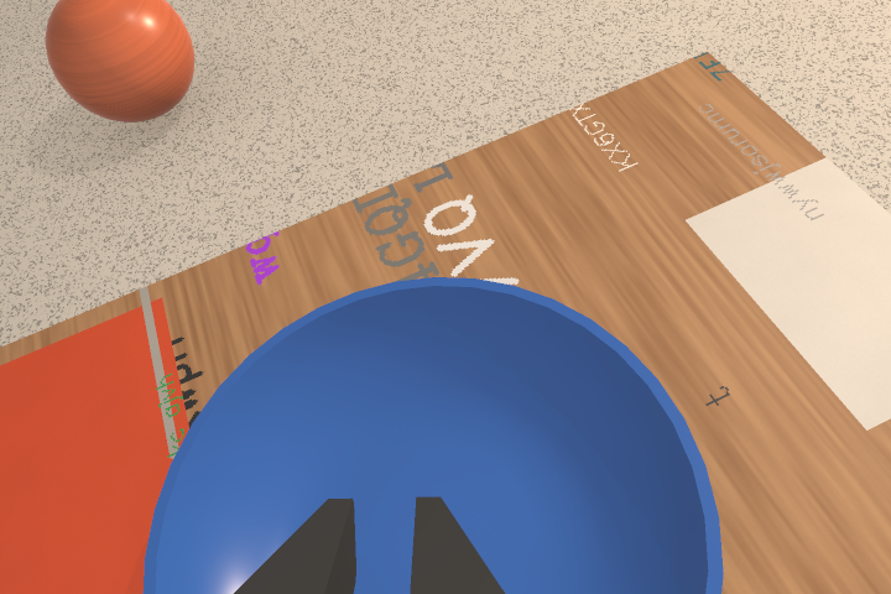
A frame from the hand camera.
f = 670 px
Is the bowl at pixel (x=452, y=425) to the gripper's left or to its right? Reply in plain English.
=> Should be right.
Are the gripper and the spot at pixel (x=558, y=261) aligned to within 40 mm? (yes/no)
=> no
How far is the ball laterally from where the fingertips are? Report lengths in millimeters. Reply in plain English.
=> 112 mm left, more or less.
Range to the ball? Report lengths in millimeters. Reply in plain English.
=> Around 258 mm.
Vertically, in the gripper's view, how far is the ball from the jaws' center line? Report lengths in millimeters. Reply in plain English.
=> Just 118 mm up.
